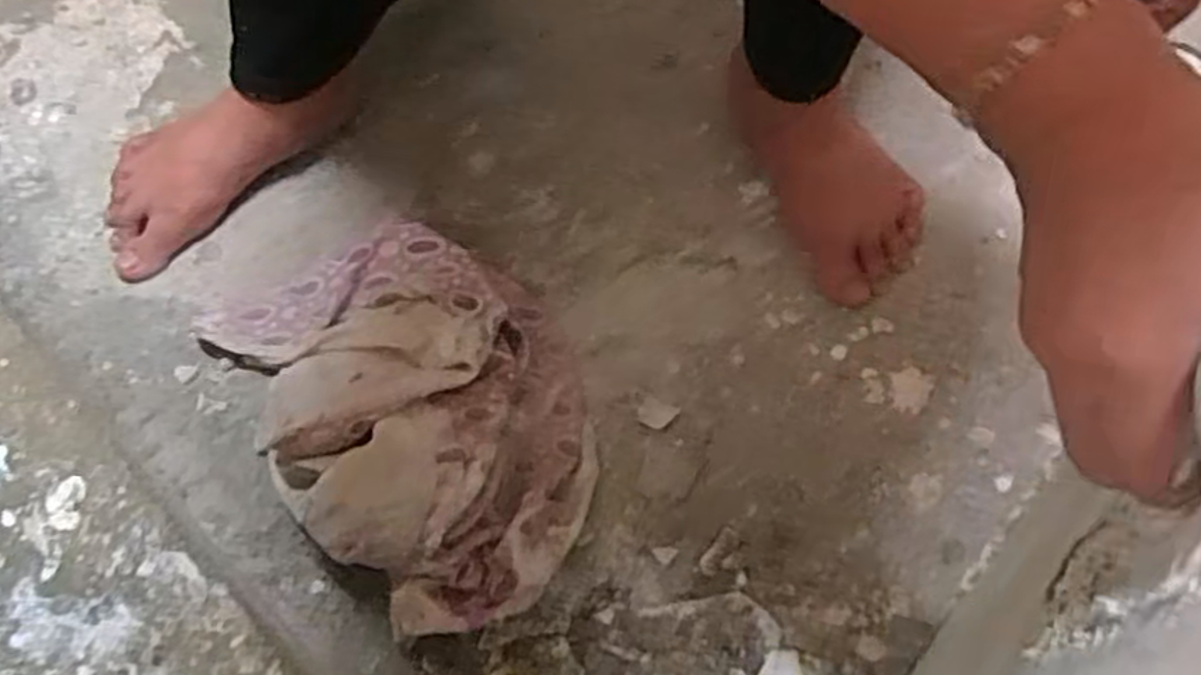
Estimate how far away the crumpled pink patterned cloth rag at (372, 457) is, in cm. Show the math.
Endpoints: (334, 259), (522, 613)
True size ≈ 24.3 cm
Apparent size = sqrt((522 - 334)^2 + (613 - 259)^2) = 401 px
Focal length ≈ 970 px
Distance = focal length * true size / apparent size = 970 * 24.3 / 401 = 58.8 cm
